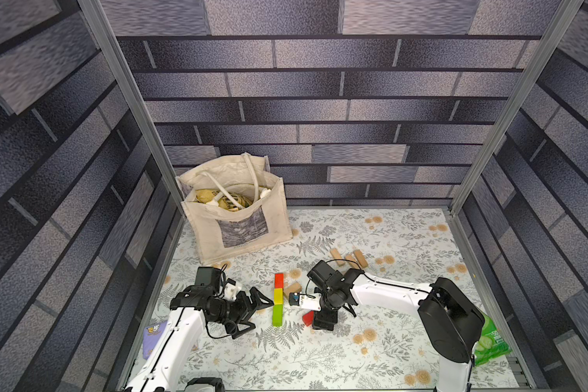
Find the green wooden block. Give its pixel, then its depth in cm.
(277, 311), 92.2 cm
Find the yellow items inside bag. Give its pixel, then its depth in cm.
(202, 196), 92.4 cm
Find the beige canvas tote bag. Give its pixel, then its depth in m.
(232, 204), 0.915 m
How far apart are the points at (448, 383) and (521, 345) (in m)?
0.473
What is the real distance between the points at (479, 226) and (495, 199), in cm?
13.2
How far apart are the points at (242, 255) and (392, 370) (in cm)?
64.5
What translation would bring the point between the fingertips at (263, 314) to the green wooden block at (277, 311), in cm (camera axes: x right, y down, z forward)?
2.9, 2.0, 11.4
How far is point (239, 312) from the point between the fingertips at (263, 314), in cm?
10.3
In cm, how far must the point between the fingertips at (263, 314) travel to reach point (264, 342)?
12.3
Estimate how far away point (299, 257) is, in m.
1.073
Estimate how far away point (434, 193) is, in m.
1.227
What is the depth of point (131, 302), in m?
0.904
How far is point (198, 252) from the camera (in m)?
1.012
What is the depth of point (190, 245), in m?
1.105
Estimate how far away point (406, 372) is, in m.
0.819
